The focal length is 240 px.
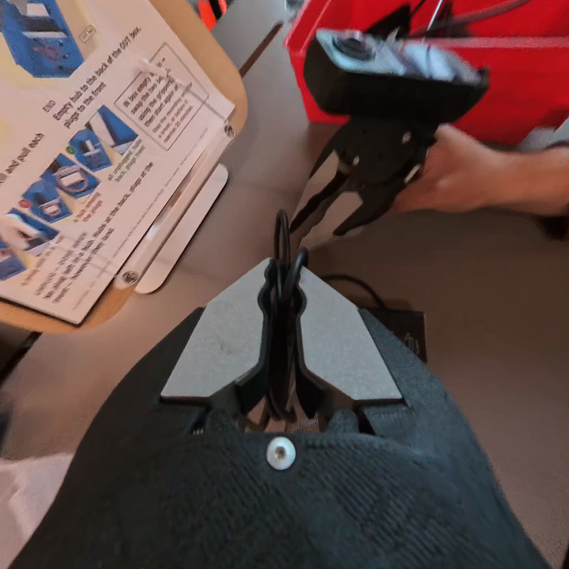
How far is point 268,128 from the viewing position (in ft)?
1.27

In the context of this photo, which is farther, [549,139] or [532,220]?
[549,139]

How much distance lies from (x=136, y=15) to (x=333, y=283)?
314mm

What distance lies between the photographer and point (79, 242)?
217 millimetres

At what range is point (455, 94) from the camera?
0.502 feet

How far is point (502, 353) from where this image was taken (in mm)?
222

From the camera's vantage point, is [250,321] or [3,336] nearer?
[250,321]

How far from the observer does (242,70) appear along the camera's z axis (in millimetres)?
450

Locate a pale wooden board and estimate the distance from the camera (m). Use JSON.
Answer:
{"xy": [235, 87], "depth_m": 0.286}

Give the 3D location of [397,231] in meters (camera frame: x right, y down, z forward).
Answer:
(0.133, -0.062, 0.283)

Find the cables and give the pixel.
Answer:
[281,324]

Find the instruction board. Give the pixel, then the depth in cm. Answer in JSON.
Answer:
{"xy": [98, 146], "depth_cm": 21.7}

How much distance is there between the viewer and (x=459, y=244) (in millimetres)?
262

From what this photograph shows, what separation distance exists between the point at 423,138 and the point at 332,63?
86 millimetres

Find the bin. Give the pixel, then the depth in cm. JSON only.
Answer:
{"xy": [525, 90], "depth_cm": 22.7}

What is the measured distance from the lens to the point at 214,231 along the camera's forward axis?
0.34 metres

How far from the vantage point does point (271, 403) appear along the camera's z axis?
4.97 inches

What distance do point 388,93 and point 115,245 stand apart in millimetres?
251

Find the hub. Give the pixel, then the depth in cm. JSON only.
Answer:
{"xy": [406, 327], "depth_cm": 22.0}

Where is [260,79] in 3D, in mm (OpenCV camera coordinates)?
(-42, -366, 431)

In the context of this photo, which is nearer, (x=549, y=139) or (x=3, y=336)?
(x=549, y=139)

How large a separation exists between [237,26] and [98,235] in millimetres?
568
